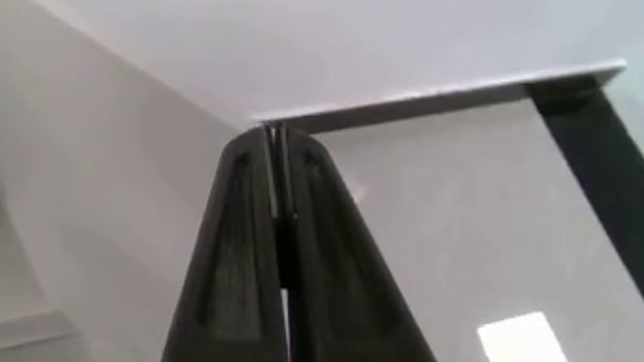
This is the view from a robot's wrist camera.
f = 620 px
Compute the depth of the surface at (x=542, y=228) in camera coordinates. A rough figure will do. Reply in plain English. Roughly 1.3 m.
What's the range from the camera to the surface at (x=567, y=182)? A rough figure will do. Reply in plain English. Depth: 1.3 m.
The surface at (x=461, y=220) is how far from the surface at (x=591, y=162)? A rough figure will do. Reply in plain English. The distance is about 0.3 m.
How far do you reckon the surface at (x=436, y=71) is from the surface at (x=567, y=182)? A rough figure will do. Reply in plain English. 0.4 m
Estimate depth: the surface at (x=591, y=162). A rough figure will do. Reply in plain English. Somewhere near 1.4 m.
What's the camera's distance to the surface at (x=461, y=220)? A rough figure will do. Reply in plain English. 1.2 m, roughly.
